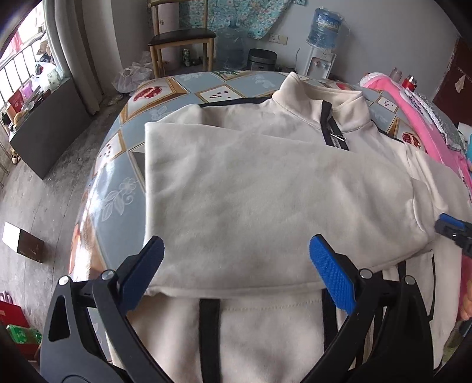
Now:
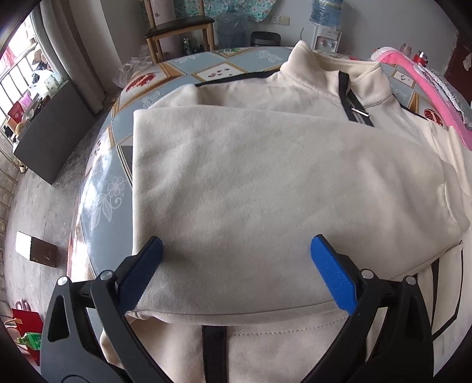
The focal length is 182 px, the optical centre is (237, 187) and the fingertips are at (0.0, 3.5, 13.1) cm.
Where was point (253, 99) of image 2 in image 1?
[247, 122]
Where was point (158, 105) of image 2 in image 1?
[167, 120]
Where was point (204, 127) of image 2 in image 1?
[207, 144]
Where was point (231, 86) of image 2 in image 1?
[229, 109]
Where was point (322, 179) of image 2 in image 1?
[299, 190]
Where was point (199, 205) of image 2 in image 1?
[201, 205]
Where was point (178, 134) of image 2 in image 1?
[185, 148]
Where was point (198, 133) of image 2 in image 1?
[202, 148]
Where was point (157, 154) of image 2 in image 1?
[167, 162]
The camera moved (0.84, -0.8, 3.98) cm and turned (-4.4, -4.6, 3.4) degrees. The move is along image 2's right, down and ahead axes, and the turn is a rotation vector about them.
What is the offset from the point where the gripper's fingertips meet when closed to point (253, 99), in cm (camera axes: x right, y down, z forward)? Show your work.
Same point in image 1: (247, 122)
Lens distortion: small
With the camera's turn undone = (247, 122) rotated by (4.4, 4.6, -3.4) degrees = (258, 104)
Shift in x = 258 - 253 = 5 px, too small to triangulate
Depth by eye ≈ 18.8 cm
Right of the camera ≈ 1.8 cm
Down from the camera ≈ -10.0 cm
Offset = (right, down, depth) - fingertips = (1.8, -10.0, 18.8) - (0.0, 3.5, 13.1) = (1.8, -13.5, 5.7) cm
Would the fingertips close on that exact spot? no
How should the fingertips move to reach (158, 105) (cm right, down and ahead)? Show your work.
Same point in image 1: (167, 120)
Lens distortion: too large to triangulate
Depth by eye ≈ 17.8 cm
Right of the camera ≈ -9.0 cm
Down from the camera ≈ -9.4 cm
Offset = (right, down, depth) - fingertips = (-9.0, -9.4, 17.8) - (0.0, 3.5, 13.1) = (-9.0, -12.9, 4.7) cm
Would the fingertips close on that exact spot? no
